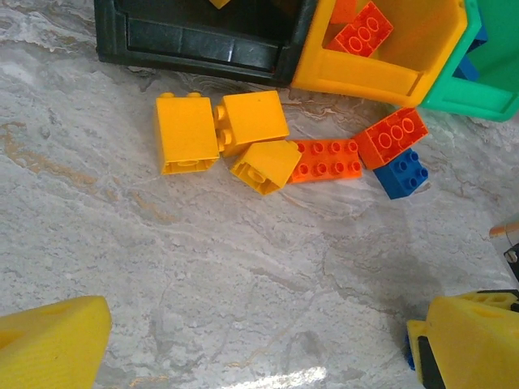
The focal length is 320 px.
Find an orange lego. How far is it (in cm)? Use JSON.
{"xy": [388, 138], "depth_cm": 25.8}
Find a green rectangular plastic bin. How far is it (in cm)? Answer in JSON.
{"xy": [489, 97], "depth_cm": 28.6}
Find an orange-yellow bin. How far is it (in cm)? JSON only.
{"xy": [399, 74], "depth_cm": 24.3}
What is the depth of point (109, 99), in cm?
20.0
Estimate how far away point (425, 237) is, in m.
0.283
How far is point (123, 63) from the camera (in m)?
0.183
